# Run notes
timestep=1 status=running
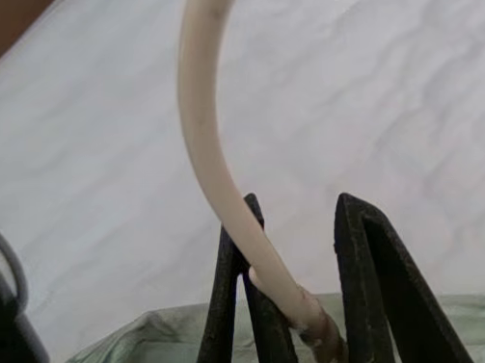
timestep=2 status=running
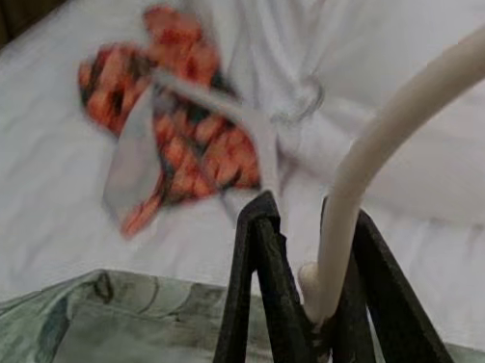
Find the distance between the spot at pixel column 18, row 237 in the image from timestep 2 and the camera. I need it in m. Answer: 0.950 meters
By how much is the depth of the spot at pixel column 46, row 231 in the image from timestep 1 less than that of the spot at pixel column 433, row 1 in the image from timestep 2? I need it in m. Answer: 0.248 meters
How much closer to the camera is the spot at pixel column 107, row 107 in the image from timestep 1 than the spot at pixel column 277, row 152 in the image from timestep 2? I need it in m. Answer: 0.313 meters
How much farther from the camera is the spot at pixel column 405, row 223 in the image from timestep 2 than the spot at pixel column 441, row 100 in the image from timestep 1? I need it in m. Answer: 0.458 meters
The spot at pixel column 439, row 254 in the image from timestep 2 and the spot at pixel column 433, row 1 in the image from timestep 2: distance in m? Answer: 0.384 meters
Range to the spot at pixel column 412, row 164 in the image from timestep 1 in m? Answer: 0.549 meters
